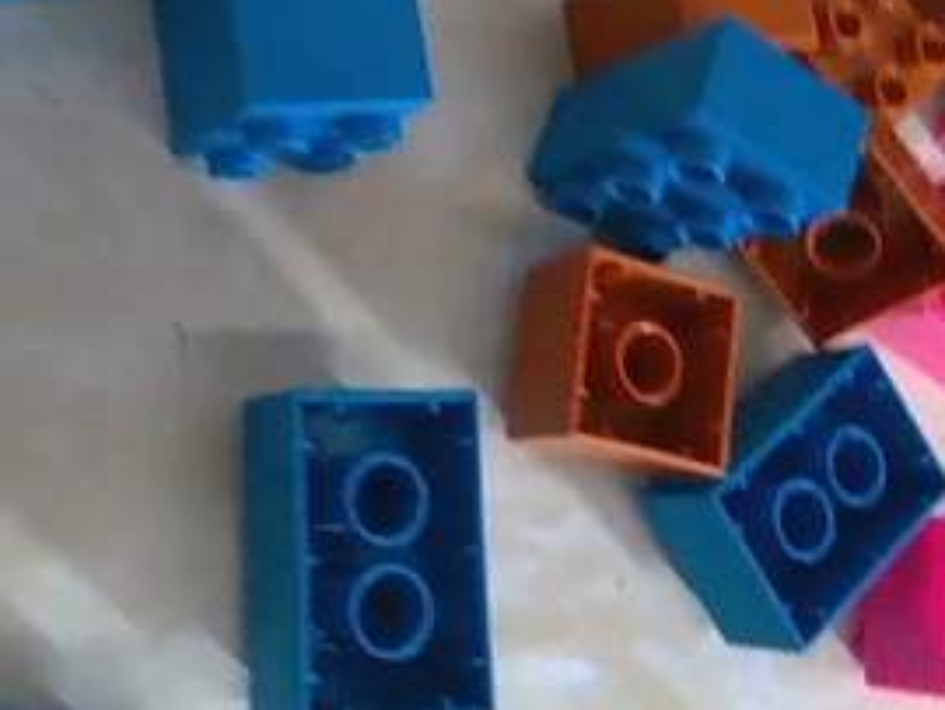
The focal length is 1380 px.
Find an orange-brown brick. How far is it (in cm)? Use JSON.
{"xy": [624, 355], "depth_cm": 23.4}
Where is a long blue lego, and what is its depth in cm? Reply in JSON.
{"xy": [778, 547], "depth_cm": 23.1}
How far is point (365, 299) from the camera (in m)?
0.233
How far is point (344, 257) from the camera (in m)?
0.233
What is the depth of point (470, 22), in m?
0.255
